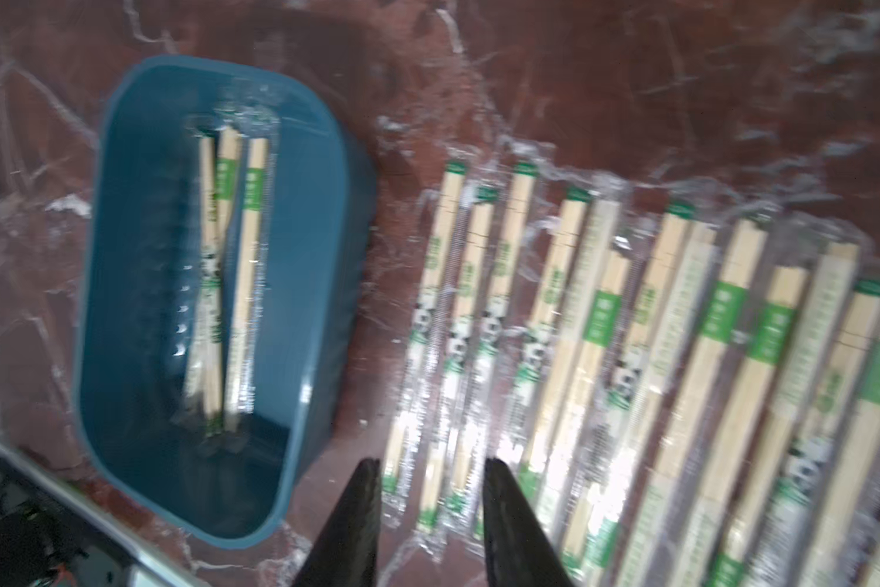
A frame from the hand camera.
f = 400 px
Only counting the approach direction, the teal storage box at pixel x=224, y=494 is forward of the fingertip plane by 9.4 cm.
Measured against the claw, the teal storage box lies left.
On the wrist cam picture, the teal storage box is away from where the fingers aim, vertically, by 15.2 cm down.
